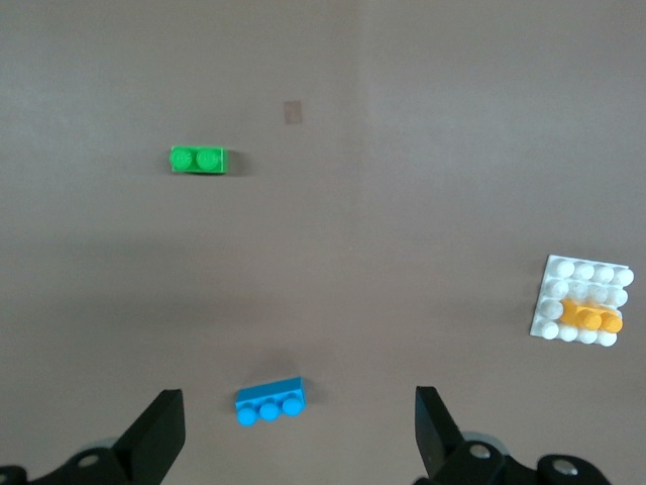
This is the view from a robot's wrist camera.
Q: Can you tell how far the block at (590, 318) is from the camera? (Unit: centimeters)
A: 53.8 cm
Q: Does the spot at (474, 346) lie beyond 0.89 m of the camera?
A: no
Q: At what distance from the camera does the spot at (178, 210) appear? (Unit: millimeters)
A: 533 mm
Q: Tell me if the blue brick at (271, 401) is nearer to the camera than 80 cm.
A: yes
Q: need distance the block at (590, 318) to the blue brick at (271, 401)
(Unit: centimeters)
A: 46.0 cm
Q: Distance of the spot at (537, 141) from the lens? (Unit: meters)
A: 0.551 m
